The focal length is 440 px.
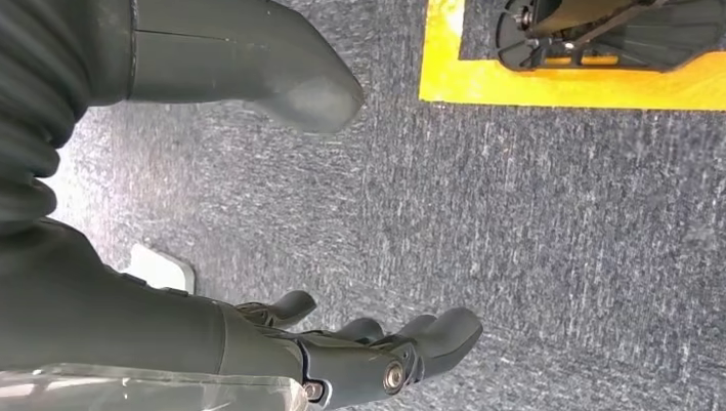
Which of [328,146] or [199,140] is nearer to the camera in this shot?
[328,146]

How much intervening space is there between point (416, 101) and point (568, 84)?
0.880ft

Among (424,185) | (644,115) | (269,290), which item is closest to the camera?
(644,115)

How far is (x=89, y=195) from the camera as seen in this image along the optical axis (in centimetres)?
182.1

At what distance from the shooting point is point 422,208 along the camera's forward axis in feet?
2.77

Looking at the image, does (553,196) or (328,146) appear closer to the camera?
(553,196)

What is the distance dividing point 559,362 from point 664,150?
0.36 m

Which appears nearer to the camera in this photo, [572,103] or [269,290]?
[572,103]

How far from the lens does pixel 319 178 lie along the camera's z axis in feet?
3.29

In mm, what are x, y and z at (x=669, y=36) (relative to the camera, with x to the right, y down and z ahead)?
(397, -219, 573)

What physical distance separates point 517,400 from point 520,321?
0.14 meters

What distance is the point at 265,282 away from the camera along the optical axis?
115.5 cm

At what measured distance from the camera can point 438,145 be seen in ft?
2.67

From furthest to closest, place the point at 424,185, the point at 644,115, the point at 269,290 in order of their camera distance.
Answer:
the point at 269,290, the point at 424,185, the point at 644,115

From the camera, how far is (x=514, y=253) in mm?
741

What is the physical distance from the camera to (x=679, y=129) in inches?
23.34

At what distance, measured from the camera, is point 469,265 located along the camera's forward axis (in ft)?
2.60

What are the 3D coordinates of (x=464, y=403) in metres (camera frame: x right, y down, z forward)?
(0.190, 0.370, 0.816)

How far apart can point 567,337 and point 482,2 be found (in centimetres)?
56.8

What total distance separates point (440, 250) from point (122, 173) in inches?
52.09

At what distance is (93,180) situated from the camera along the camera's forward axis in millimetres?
1790

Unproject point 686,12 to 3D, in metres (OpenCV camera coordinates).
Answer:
(0.410, -0.244, 0.561)

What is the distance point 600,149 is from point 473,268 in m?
0.28
